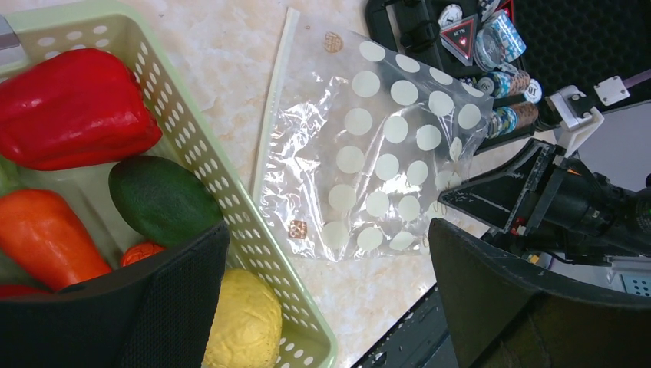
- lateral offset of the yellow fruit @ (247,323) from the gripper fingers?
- Measured left/right from the fingertips, the yellow fruit @ (247,323) sits 58 millimetres to the left.
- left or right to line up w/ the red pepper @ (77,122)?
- To bring the tool in line with the red pepper @ (77,122), nudge it left.
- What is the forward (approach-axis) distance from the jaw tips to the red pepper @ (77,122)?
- Along the gripper's pointing direction, the red pepper @ (77,122) lies ahead of the fingertips by 75 millimetres.
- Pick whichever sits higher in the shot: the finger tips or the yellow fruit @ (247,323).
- The finger tips are higher in the shot.
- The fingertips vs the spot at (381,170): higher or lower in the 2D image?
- The fingertips are lower in the 2D image.
